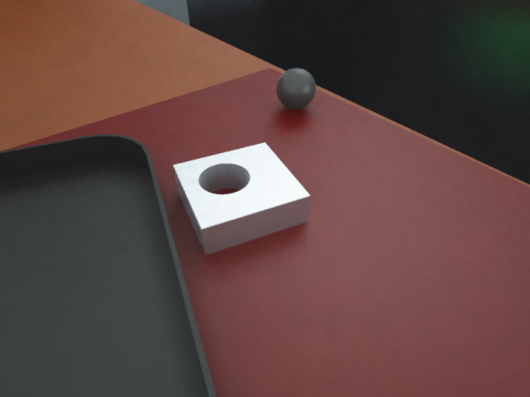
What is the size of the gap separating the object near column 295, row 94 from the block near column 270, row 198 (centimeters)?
9.1 cm
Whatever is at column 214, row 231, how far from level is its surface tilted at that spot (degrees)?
90 deg
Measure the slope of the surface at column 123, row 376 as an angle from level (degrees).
0 deg
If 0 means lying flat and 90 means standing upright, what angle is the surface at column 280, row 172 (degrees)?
0 deg
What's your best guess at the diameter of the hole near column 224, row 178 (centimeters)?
3.5 cm
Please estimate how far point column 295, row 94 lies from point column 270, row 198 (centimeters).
15.6 cm
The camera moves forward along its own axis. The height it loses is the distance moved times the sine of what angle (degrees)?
41 deg
